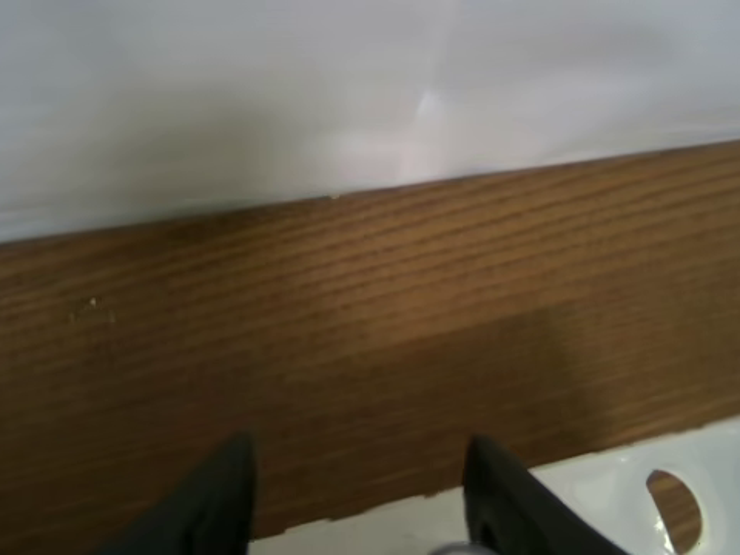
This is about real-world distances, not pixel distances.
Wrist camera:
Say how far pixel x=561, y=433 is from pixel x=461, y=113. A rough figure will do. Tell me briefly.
Close to 6 inches.
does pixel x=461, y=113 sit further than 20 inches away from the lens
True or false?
false
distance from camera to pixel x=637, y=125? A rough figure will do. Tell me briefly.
Depth: 10 inches.
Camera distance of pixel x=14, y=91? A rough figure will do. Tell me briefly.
6 inches from the camera.
